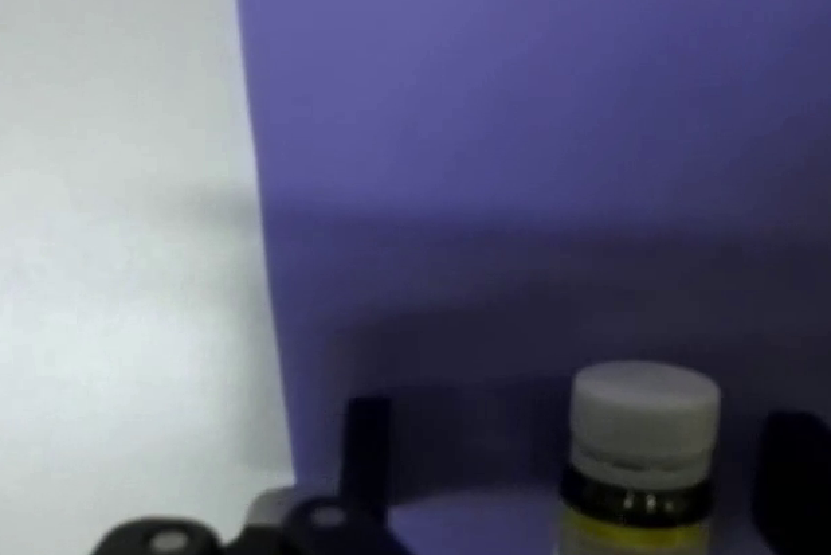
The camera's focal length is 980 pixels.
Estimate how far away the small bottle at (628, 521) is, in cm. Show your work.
Actual size ≈ 2.2 cm
Edge pixels: (560, 515), (708, 530)
Size in pixels = √((708 − 560)² + (530 − 515)²) = 149 px
Distance = focal length × actual size / size in pixels = 980 × 2.2 / 149 = 14.5 cm
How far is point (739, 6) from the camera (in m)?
0.147
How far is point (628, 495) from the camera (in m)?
0.145
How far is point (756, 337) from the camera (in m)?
0.162
